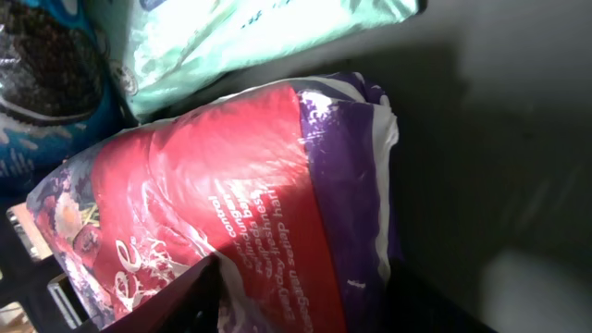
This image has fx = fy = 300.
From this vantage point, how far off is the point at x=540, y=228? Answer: around 9.8 centimeters
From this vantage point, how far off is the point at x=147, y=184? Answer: around 8.8 centimeters
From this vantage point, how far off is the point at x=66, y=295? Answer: around 12.9 centimeters
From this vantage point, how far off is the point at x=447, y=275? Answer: around 11.6 centimeters
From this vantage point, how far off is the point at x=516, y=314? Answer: around 11.1 centimeters
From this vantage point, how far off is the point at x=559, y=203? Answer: around 9.3 centimeters
